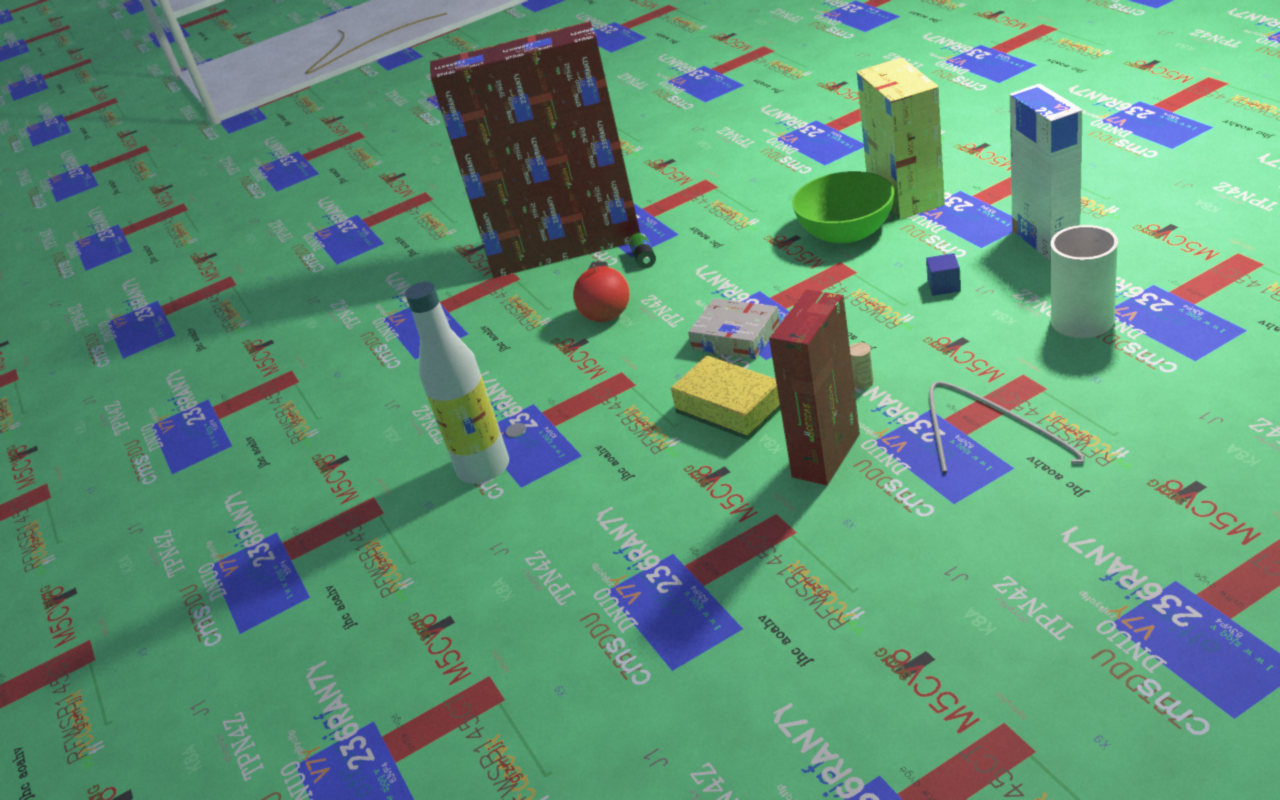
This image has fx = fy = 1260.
Q1. which one closer to camera, the box located at (815, 385) or the battery located at (642, 250)?
A1. the box

Q2. From this vantage point, how far off is point (616, 238)? Round it. Spell it out.
A2. six feet

Q3. What distance is there between the bottle located at (456, 392) and the block located at (943, 274)? Round it. Spell it out.
A3. two feet

Q4. Straight-line distance, point (545, 209) to the box located at (815, 385)? Round it. Spell it out.
A4. two feet

